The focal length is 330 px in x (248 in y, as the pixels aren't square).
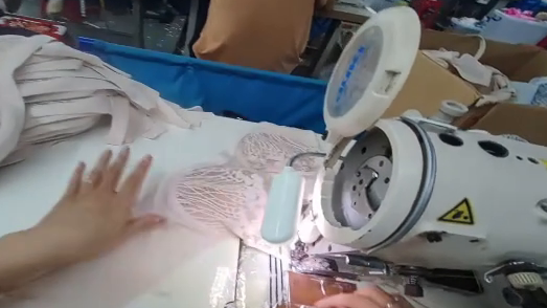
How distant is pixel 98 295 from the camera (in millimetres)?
264

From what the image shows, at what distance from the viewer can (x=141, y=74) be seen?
76.3cm

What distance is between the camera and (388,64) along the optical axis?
21.2 cm

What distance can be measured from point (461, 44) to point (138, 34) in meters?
1.686

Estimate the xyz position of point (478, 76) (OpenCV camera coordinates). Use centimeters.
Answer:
(38.9, -19.5, 72.9)

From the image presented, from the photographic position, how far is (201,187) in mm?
403

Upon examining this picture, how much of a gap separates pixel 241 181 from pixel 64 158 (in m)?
0.240

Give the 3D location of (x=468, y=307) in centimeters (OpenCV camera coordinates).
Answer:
(22.0, 23.5, 39.8)

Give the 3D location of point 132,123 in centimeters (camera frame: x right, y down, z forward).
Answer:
(-21.2, -6.0, 47.4)

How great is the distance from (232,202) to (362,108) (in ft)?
0.761

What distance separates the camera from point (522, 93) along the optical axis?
2.639ft

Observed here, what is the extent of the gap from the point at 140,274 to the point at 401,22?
0.336 m

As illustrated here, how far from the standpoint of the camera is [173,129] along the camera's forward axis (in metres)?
0.511

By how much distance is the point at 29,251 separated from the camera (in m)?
0.222

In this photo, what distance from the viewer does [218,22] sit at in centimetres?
121.2

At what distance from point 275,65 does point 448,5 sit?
18.612 feet

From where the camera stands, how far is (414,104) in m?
0.547
